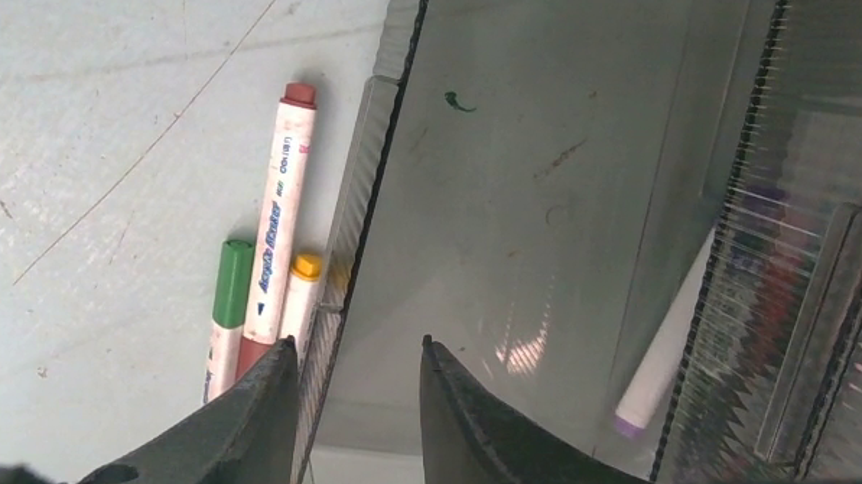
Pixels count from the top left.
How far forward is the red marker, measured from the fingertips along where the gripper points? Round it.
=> 9 cm.
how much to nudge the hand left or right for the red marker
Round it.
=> 2 cm to the left.
